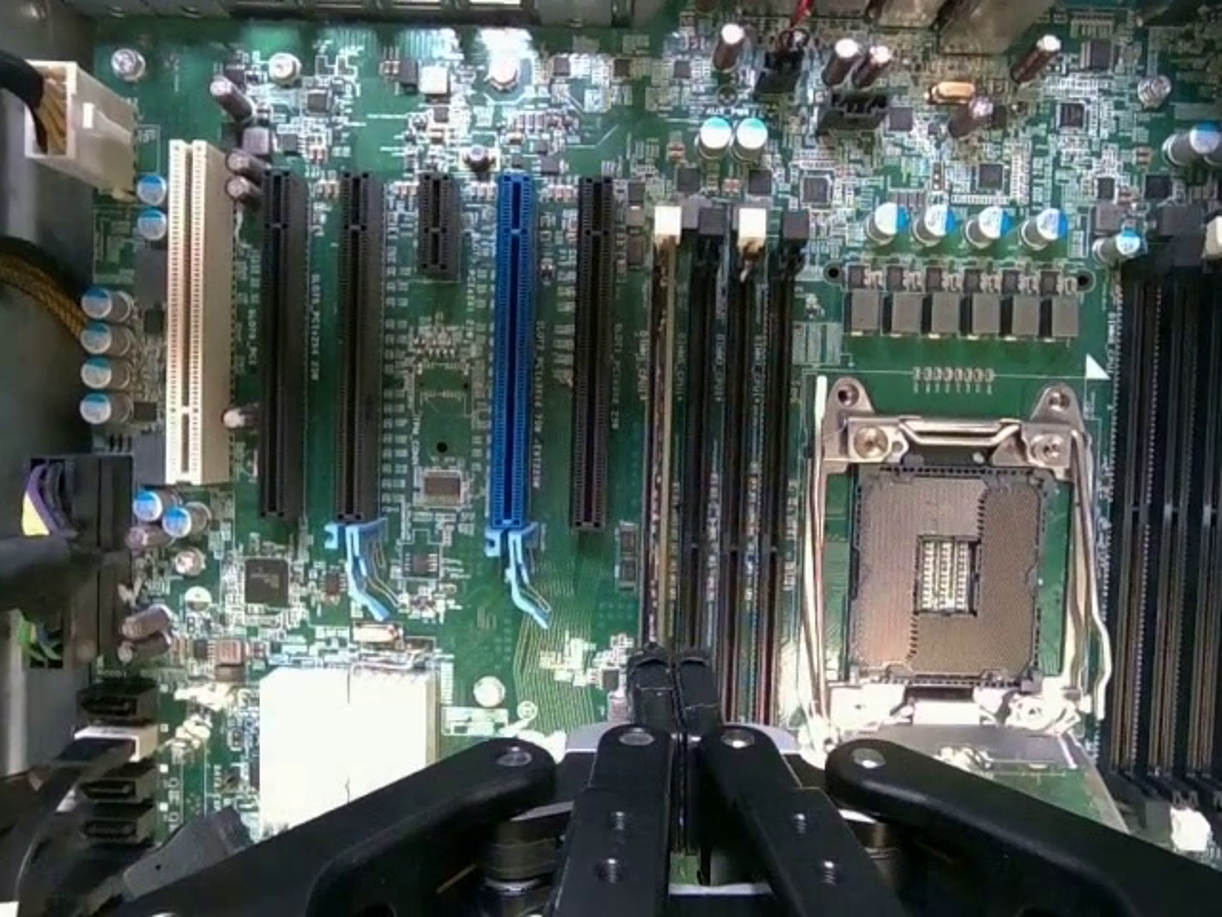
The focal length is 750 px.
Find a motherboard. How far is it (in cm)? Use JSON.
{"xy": [531, 354], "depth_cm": 19.7}
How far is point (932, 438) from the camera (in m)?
0.195
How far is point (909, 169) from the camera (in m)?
0.196
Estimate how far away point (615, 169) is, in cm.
19.7
